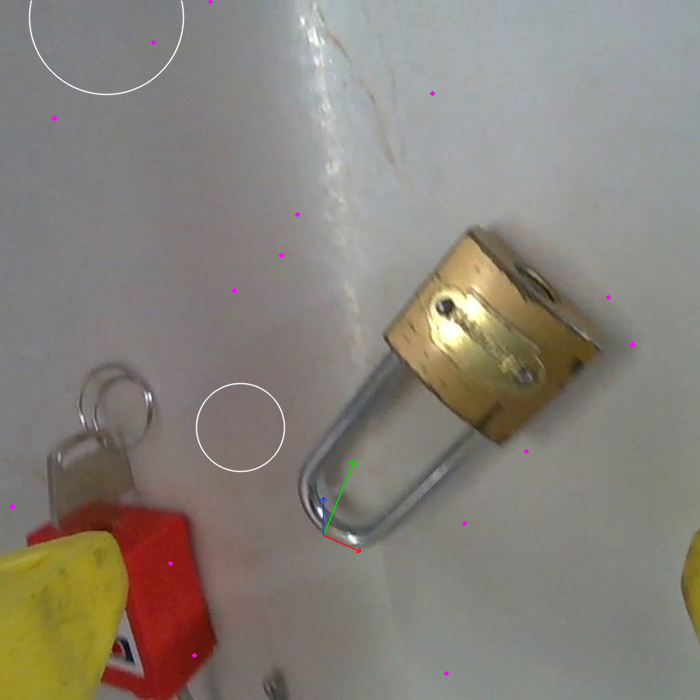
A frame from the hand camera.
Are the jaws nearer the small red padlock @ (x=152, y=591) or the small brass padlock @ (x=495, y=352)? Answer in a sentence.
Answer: The jaws are nearer to one of the small red padlock @ (x=152, y=591) and the small brass padlock @ (x=495, y=352), namely the small brass padlock.
